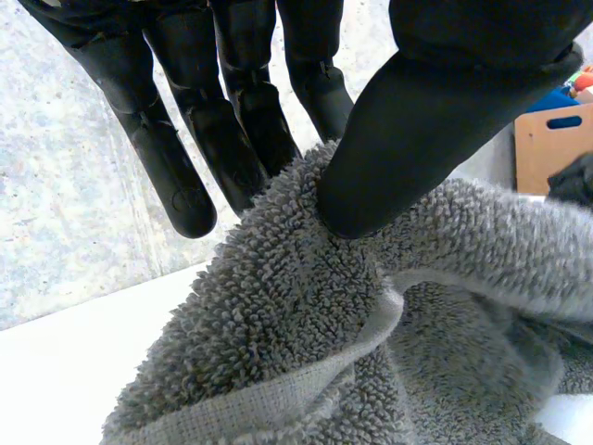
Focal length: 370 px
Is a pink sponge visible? no
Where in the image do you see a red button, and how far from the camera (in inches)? red button not visible
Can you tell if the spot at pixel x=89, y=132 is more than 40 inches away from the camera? no
